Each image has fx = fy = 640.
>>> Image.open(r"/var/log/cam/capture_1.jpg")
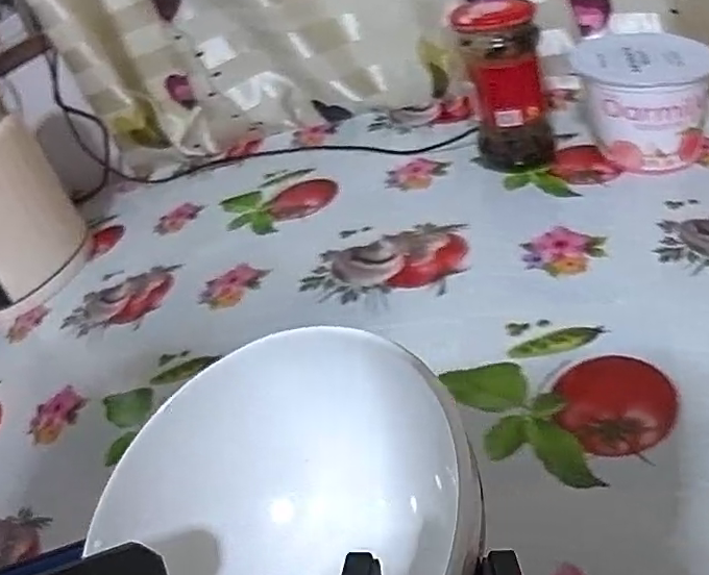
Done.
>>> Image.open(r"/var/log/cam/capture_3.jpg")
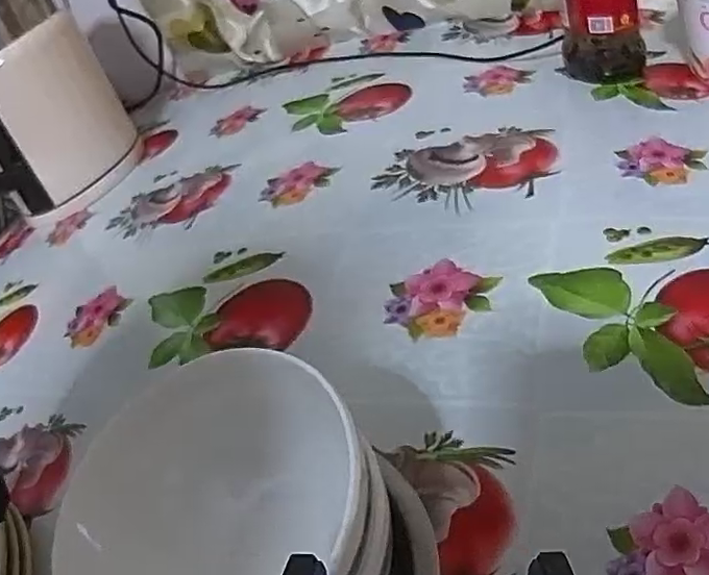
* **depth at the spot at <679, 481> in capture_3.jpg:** 8 inches
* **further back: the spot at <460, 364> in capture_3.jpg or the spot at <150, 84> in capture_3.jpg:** The spot at <150, 84> in capture_3.jpg
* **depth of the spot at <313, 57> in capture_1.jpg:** 24 inches
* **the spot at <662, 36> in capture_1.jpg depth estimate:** 18 inches
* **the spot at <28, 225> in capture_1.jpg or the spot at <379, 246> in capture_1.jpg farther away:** The spot at <28, 225> in capture_1.jpg
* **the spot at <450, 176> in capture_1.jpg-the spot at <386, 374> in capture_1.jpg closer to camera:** The spot at <386, 374> in capture_1.jpg
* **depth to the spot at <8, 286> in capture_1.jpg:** 22 inches
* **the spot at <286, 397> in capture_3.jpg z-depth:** 7 inches
